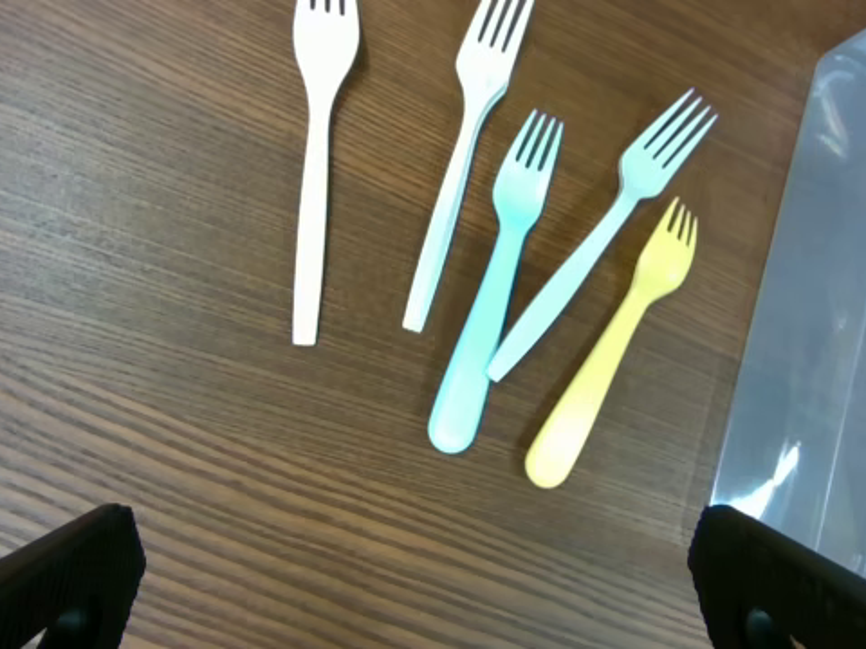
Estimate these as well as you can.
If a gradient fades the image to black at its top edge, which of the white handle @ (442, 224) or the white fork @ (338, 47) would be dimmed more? the white fork
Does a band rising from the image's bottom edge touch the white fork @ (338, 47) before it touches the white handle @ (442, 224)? no
